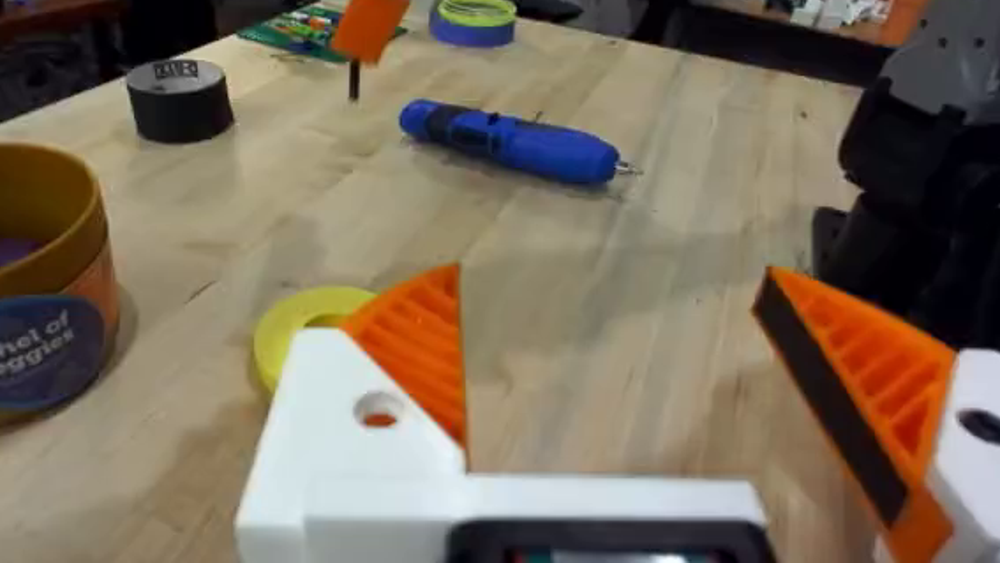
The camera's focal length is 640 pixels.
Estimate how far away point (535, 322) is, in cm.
42.2
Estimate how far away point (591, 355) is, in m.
0.400
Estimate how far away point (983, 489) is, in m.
0.134
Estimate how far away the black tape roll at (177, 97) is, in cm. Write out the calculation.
Actual size ≈ 8.4 cm
Opposite edges: (131, 109), (228, 92)
Size in the image = sqrt((228 - 131)^2 + (109 - 92)^2) = 98 px
Depth = focal length * actual size / size in the image = 640 * 8.4 / 98 = 54.9 cm
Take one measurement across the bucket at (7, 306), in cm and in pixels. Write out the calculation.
Actual size ≈ 15.3 cm
Opposite edges: (9, 145), (9, 422)
Size in the image = 422 - 145 = 277 px
